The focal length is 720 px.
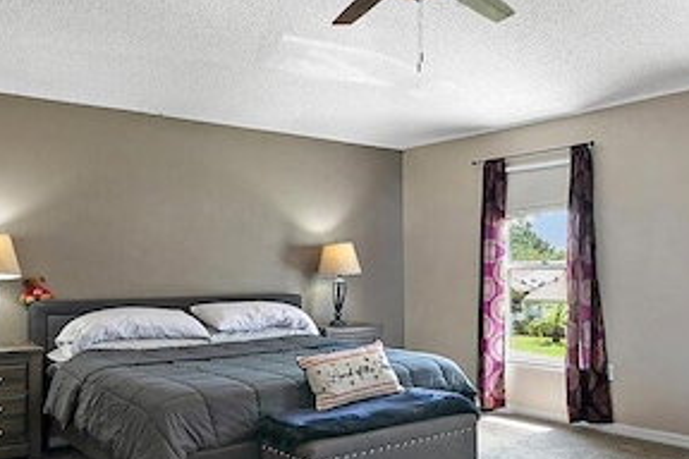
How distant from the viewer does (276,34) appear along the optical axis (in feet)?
14.5

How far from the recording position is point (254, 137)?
6363 mm

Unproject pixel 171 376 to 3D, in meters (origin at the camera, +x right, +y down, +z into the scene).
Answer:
(-0.92, 0.80, 3.93)

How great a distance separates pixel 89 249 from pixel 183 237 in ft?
2.36

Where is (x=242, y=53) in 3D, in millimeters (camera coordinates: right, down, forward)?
(-621, -1095, 4675)

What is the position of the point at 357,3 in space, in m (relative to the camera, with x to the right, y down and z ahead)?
(0.07, -0.97, 3.16)

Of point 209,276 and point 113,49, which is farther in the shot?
point 209,276

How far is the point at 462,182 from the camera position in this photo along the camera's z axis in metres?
6.61

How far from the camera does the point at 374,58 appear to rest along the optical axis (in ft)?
15.5

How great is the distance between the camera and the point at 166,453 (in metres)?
3.26

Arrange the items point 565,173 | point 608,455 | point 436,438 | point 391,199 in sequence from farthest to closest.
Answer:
point 391,199
point 565,173
point 608,455
point 436,438

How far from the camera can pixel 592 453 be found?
4559 mm

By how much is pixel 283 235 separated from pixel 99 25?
2659 millimetres

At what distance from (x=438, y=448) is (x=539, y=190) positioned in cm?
297

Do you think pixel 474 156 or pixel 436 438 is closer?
pixel 436 438

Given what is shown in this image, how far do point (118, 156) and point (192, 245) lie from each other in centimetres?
88

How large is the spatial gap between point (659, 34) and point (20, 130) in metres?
4.30

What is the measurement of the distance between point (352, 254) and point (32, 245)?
251 cm

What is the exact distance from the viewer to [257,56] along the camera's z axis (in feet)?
15.5

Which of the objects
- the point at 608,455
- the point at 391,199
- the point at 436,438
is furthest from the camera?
the point at 391,199

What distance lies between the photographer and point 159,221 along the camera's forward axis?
19.1 ft

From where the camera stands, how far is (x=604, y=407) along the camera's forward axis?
5126 mm

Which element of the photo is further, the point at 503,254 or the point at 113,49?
the point at 503,254
